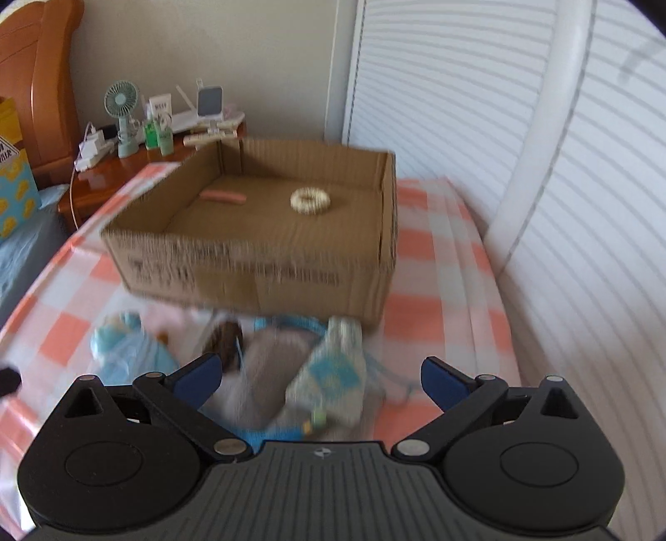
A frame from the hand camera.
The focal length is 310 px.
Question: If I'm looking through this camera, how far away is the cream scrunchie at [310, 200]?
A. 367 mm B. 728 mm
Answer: A

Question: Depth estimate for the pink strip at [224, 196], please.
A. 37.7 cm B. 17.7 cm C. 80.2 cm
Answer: A

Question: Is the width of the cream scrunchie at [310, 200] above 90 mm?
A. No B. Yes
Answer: A

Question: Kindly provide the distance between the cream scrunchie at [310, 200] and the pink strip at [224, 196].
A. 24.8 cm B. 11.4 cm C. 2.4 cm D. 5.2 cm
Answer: B

